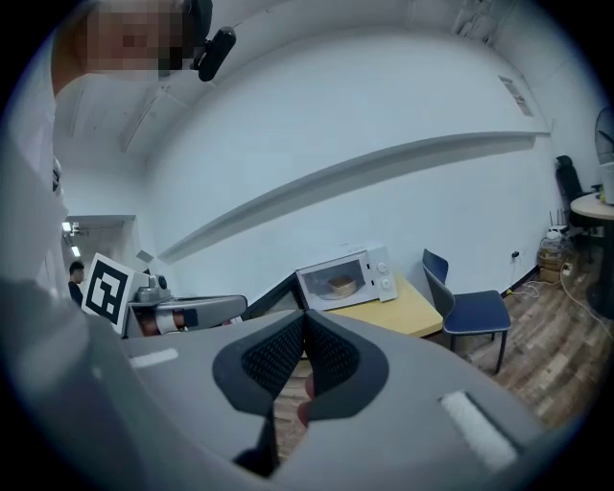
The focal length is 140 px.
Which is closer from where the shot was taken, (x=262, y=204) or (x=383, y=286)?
(x=383, y=286)

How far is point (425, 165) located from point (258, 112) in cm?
137.5

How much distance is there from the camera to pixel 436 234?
2.771 feet

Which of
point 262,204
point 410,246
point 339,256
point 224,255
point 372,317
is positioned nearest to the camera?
point 372,317

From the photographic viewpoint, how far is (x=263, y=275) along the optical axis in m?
1.221

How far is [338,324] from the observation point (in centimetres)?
8.5

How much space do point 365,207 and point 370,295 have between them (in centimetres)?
61.1

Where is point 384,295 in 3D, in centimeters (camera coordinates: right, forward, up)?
(33.5, 57.4, -23.8)

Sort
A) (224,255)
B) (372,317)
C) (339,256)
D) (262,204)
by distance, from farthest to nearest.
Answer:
(224,255), (262,204), (339,256), (372,317)

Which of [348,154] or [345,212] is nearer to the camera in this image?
[348,154]

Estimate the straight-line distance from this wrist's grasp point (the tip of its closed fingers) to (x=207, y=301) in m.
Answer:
0.112

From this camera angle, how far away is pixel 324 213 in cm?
104.2

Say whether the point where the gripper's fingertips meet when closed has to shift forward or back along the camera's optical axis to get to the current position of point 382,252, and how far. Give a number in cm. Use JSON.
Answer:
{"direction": "forward", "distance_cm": 45.1}

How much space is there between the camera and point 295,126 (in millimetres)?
871

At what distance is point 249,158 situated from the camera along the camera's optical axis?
98.2 cm

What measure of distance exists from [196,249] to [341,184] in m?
1.685

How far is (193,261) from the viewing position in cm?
148.0

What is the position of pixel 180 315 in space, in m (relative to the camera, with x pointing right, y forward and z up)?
(-0.133, 0.112, -0.077)

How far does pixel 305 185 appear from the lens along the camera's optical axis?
105.6 centimetres

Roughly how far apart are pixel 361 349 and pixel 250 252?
1.292 m

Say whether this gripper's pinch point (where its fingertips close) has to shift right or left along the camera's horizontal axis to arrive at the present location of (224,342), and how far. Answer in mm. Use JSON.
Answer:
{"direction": "left", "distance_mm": 34}

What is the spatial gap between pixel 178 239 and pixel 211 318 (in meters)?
1.757

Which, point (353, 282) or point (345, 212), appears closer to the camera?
point (353, 282)

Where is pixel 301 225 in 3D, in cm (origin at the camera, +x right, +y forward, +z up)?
(-4.9, 109.4, 12.3)

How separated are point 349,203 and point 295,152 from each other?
517 millimetres

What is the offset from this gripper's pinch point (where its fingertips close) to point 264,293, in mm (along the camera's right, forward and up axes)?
(-145, 370, -128)

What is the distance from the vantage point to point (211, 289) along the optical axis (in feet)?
4.695
